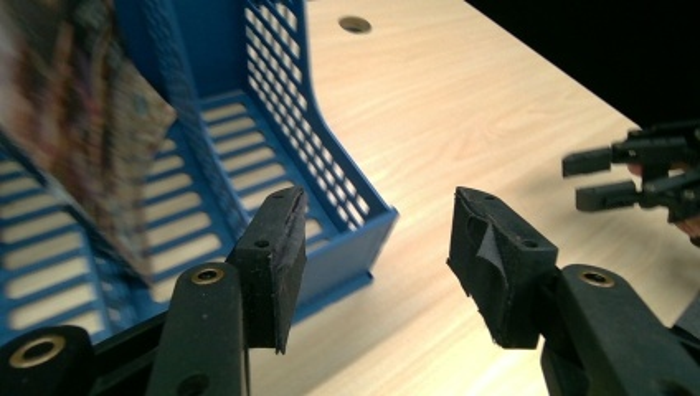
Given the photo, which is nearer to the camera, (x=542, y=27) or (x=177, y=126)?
(x=177, y=126)

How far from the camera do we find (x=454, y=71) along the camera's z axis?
0.503 m

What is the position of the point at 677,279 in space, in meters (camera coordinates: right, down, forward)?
(0.322, 0.080, 0.350)

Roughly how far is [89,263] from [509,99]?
1.610 ft

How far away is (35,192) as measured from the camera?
0.973 feet

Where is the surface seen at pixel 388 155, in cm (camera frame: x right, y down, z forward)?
(4.1, -4.5, 38.4)

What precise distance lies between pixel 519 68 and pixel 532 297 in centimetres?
55.4

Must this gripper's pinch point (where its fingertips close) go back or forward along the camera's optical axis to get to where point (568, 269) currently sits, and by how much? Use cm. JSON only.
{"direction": "back", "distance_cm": 4.4}

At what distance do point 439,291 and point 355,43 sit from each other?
1.199 feet

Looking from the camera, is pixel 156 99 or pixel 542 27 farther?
pixel 542 27

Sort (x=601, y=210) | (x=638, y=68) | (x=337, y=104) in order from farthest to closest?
(x=638, y=68)
(x=337, y=104)
(x=601, y=210)

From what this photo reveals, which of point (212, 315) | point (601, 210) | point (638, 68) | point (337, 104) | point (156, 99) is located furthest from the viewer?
point (638, 68)

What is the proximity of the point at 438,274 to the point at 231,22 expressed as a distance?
30.5 centimetres

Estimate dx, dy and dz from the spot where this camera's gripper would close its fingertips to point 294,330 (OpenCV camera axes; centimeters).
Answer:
(-5.0, 9.0, 15.0)

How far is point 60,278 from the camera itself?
26.1 cm

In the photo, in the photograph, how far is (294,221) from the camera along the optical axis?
0.301 feet

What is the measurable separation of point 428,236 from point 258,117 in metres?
0.217

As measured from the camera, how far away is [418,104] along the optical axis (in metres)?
0.445

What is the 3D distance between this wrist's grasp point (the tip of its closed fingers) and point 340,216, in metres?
0.194

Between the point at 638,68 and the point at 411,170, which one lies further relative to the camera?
the point at 638,68

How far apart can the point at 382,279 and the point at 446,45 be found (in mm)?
404

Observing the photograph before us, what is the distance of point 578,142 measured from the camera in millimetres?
453

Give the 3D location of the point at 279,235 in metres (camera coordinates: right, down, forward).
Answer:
(-0.015, 0.008, 0.078)

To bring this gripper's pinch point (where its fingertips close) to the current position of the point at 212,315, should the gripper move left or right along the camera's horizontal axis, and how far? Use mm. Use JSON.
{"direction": "left", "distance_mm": 32}

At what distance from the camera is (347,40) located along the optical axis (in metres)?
0.506

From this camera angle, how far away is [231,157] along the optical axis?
0.349 metres

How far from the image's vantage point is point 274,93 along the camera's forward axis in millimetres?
331
